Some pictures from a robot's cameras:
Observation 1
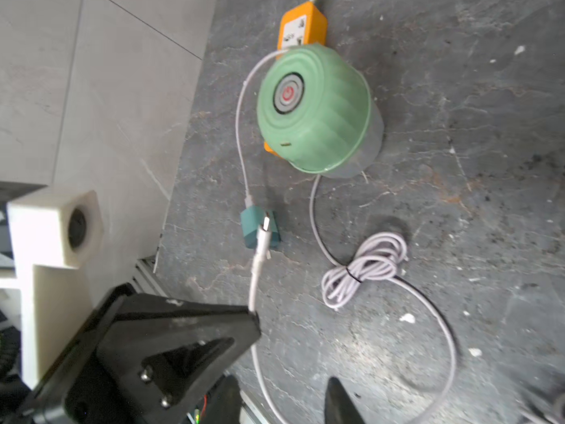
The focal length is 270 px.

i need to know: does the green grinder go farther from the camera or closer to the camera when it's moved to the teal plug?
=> farther
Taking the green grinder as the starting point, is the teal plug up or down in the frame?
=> down
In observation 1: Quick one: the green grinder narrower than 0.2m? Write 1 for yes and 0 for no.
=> 1
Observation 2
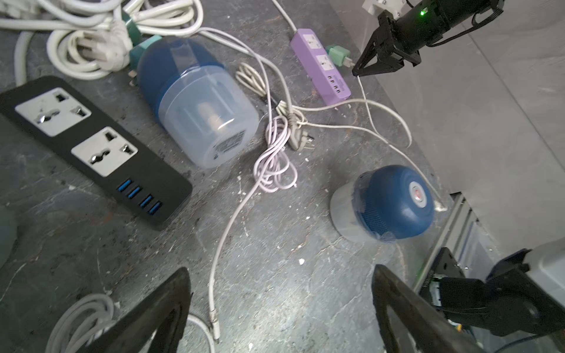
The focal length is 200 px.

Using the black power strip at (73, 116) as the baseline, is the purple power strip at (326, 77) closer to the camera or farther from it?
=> farther
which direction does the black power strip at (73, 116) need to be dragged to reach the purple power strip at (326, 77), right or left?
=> right
